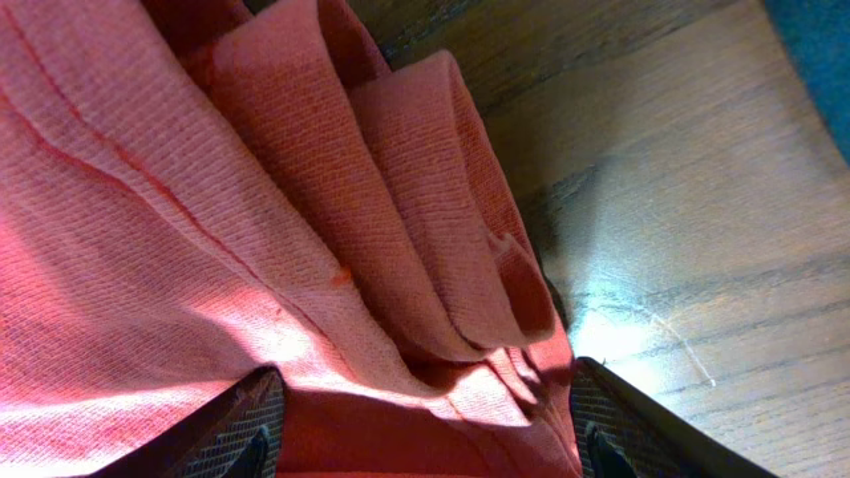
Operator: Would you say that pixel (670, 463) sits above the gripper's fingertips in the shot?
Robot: no
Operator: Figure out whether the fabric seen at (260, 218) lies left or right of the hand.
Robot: left
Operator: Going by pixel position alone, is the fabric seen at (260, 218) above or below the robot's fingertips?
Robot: above
